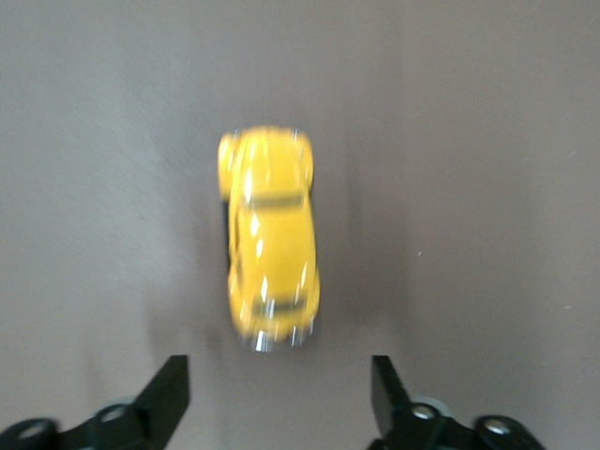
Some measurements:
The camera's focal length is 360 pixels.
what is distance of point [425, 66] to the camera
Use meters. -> 0.211 m.
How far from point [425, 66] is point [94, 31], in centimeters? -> 17.7 cm or so.
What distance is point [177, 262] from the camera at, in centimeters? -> Somewhere near 19.0 cm.
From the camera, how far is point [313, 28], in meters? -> Estimated at 0.197 m.
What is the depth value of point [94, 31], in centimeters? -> The camera is 17.6 cm from point [94, 31].
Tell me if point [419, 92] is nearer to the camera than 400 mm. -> Yes
